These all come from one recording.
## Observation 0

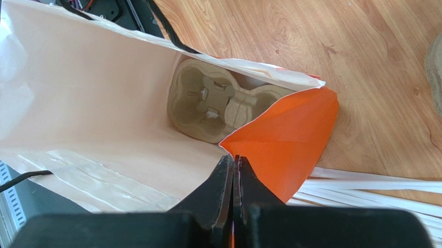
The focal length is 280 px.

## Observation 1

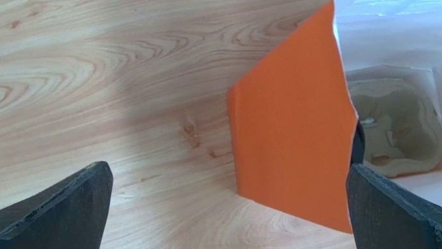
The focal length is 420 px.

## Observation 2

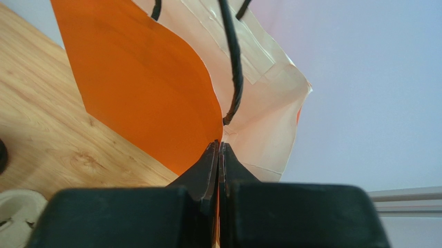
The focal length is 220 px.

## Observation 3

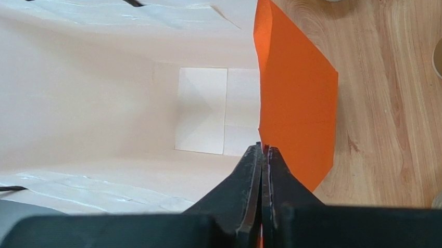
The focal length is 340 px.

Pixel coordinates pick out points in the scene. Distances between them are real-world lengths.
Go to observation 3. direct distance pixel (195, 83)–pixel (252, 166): 33.4 cm.
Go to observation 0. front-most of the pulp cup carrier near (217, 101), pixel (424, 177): Pixel (424, 177).
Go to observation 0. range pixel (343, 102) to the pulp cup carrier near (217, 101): 17.1 cm.
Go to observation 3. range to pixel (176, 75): 44.1 cm.
